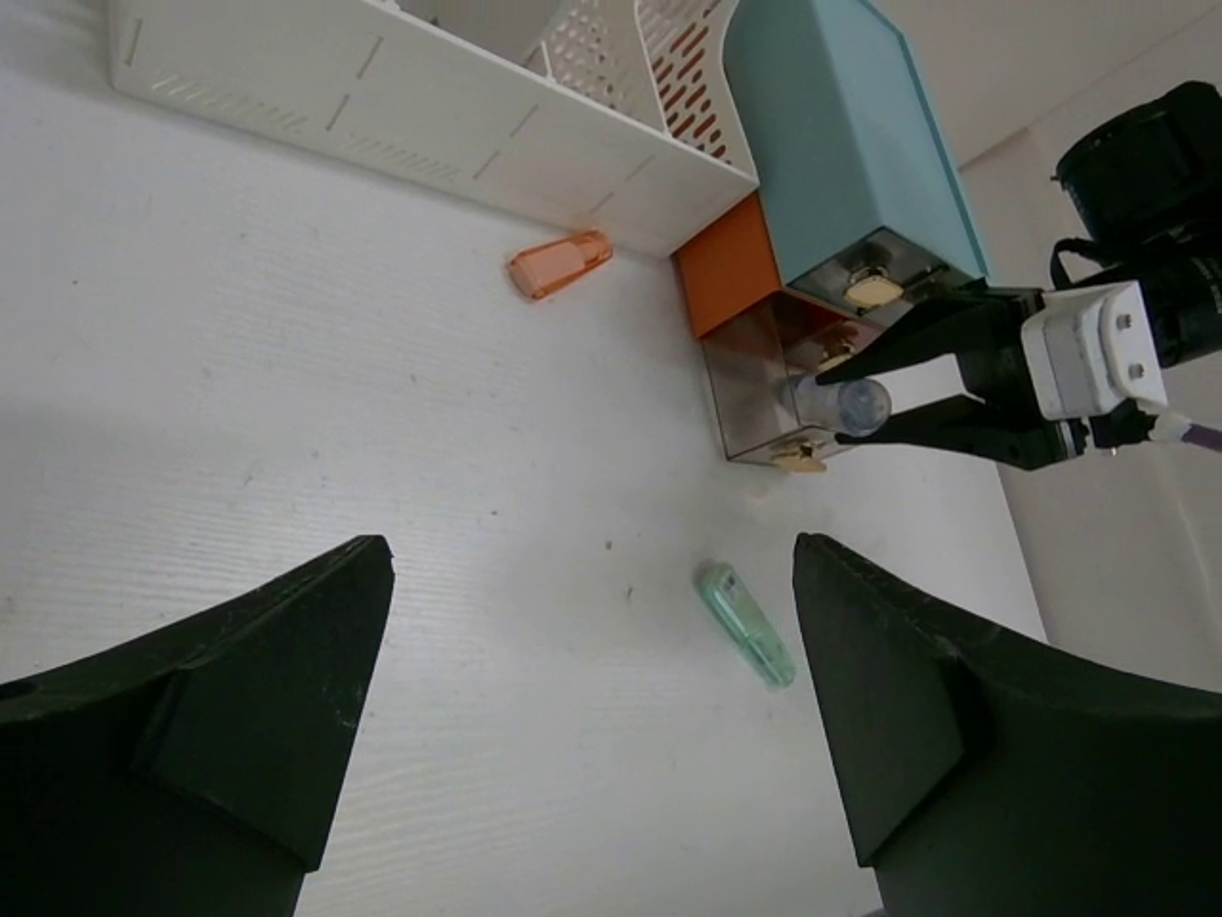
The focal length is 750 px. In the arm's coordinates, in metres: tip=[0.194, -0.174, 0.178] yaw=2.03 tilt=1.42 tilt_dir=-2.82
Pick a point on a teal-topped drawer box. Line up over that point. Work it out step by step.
Teal-topped drawer box: at (867, 214)
Going straight down, the gripper lands at: (292, 688)
Gap right in the image ≈ 0.217 m
Gap up in the image ≈ 0.260 m
Image right, in the arm's axes = (cos(yaw), sin(yaw)) = (cos(2.03), sin(2.03)) = (-0.443, 0.896)
Image up, in the arm's axes = (-sin(yaw), cos(yaw)) = (-0.896, -0.443)
Move = gap right × image right + gap up × image up = 0.217 × (-0.443, 0.896) + 0.260 × (-0.896, -0.443) = (-0.329, 0.079) m
Target = tip + move = (0.194, -0.174) + (-0.329, 0.079) = (-0.135, -0.095) m
Distance to move = √((-0.329)² + 0.079²) = 0.338 m
Lined up before moving (within 0.02 m)? 0.338 ≥ 0.02, so no
